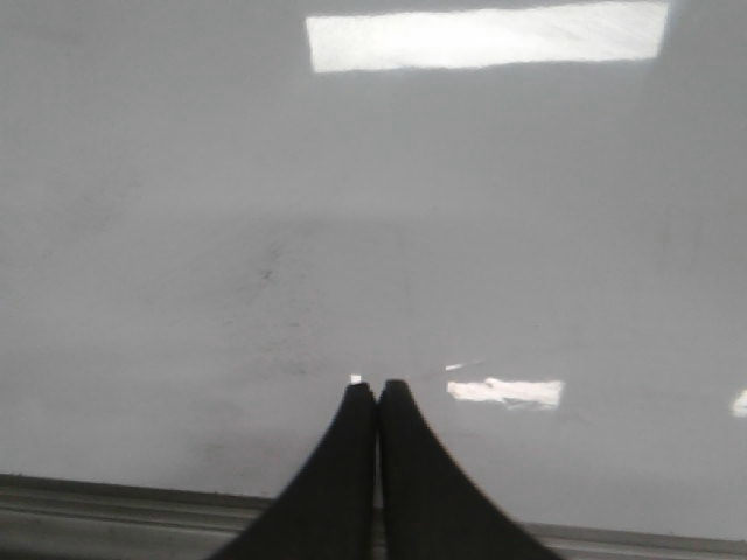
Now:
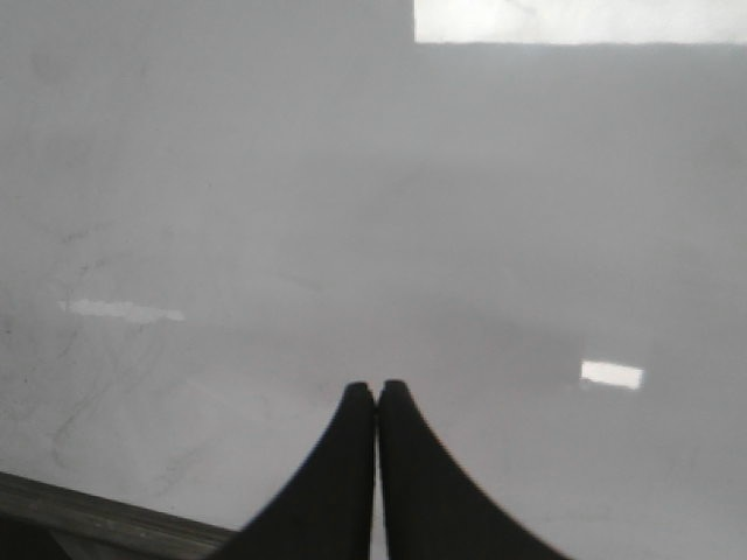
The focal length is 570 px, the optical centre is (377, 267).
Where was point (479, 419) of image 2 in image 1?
[357, 230]
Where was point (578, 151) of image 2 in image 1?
out of view
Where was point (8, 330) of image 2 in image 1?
out of view
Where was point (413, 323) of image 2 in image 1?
[246, 93]
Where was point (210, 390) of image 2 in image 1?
out of view
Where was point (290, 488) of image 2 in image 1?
on the gripper
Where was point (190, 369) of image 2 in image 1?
out of view
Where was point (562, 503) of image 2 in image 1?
[492, 343]
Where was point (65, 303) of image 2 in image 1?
out of view
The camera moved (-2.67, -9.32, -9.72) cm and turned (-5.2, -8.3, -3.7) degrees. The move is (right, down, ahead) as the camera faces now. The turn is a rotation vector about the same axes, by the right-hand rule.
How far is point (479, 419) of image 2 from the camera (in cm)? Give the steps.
Match in image 1: (357, 230)
Lens distortion: small
With the camera's turn undone = (357, 230) rotated by (5.2, 8.3, 3.7) degrees = (444, 179)
Parallax in y = 179 - 419 = -240 px
Pixels from centre = 179 - 267 = -88 px
Depth = (focal length * move down - pixels from centre * move ahead) / parallax = (570 * (-9.32) - (-88) * (-9.72)) / (-240) = (-5312.4 - 855.36) / (-240) = -6167.76 / (-240) = 25.7 cm
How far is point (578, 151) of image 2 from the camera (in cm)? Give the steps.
Match in image 1: out of view, so can't triangulate
Estimated depth ≈ 24.7 cm
